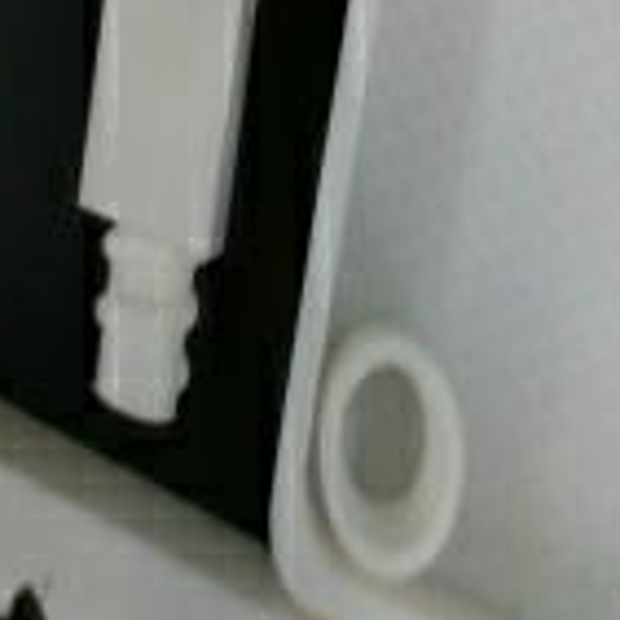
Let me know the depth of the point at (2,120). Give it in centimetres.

18.7 cm

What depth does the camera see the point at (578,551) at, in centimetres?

19.0 cm

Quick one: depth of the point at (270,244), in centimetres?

18.8 cm

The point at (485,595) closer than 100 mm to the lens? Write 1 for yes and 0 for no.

0

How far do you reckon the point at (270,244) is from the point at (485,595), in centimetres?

8.0 cm

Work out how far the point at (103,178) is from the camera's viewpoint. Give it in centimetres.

15.8 cm

